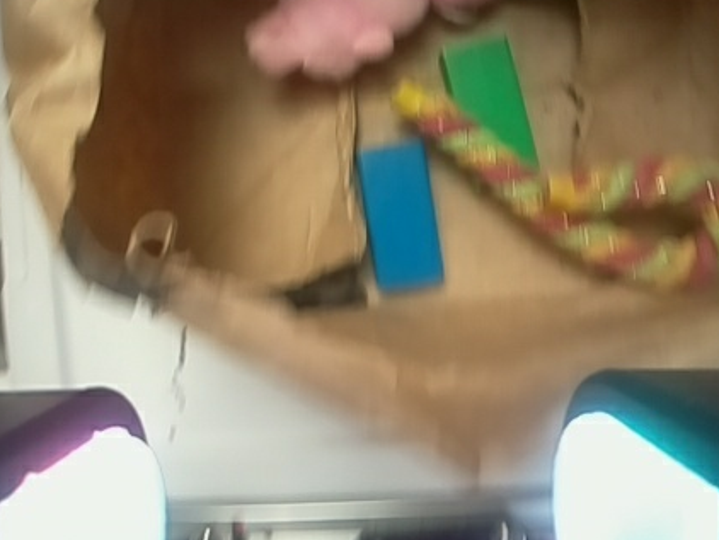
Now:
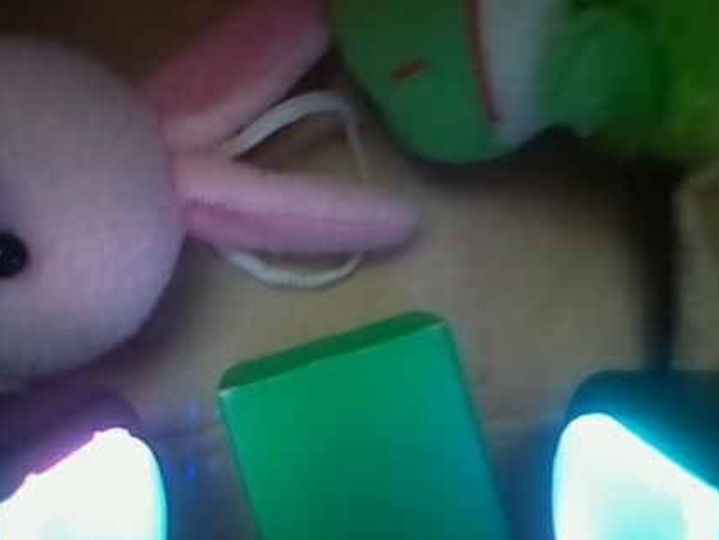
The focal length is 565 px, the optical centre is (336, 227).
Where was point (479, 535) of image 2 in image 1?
[516, 96]
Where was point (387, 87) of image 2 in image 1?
out of view
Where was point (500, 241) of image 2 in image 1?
[527, 17]
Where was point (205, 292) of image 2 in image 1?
[429, 35]
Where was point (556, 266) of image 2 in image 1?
[547, 25]
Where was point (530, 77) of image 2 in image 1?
out of view
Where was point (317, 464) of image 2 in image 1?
[469, 75]
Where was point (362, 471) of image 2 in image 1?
[481, 77]
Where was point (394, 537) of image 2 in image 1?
[491, 96]
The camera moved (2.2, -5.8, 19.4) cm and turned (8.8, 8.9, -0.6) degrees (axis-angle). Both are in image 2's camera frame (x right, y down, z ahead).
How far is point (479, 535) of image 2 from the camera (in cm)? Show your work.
Match in image 1: (516, 96)
Lens distortion: too large to triangulate
Depth ≈ 7.1 cm
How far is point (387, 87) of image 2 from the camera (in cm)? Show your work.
Match in image 1: out of view, so can't triangulate
Depth ≈ 7.1 cm
